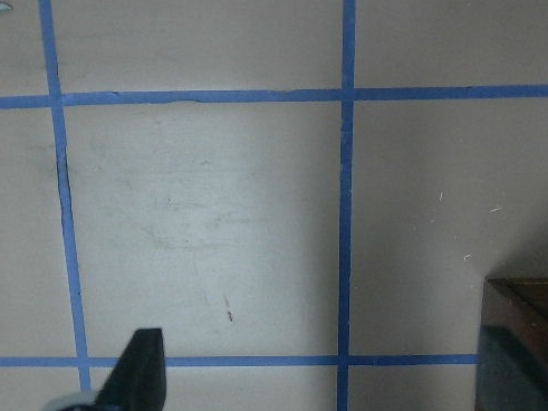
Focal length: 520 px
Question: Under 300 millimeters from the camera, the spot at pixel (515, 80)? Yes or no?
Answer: no

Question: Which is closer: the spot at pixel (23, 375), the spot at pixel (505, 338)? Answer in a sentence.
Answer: The spot at pixel (505, 338) is closer.

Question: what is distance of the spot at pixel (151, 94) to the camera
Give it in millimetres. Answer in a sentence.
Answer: I'd estimate 422 millimeters.

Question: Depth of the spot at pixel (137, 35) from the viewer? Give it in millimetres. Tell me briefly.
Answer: Somewhere near 414 millimeters.

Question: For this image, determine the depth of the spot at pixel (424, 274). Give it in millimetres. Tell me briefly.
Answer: Roughly 450 millimeters from the viewpoint.

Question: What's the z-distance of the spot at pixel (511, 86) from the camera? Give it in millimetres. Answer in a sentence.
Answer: The spot at pixel (511, 86) sits about 413 millimeters away.

